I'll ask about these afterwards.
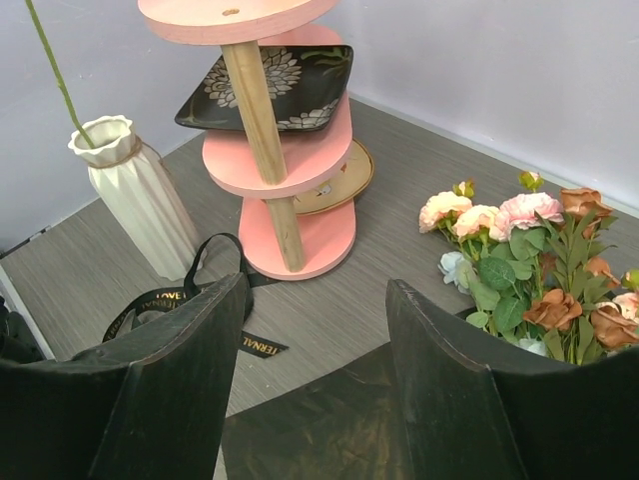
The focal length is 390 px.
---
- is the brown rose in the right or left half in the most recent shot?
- Right.
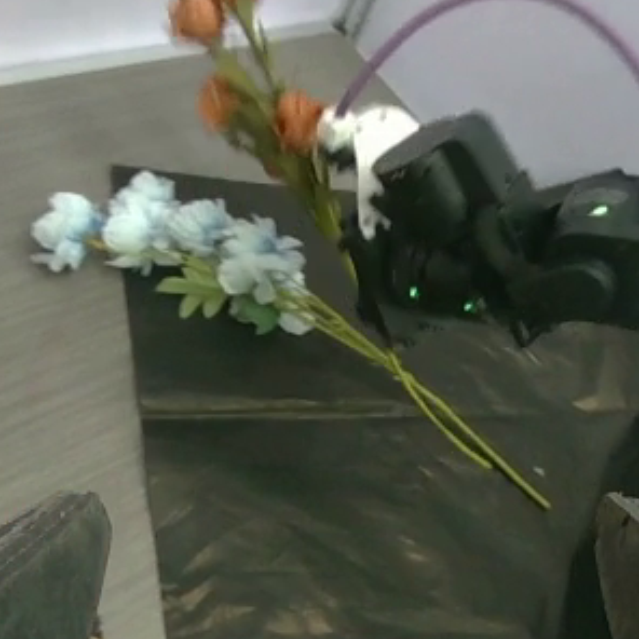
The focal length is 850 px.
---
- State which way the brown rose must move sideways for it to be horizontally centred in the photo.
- Right.
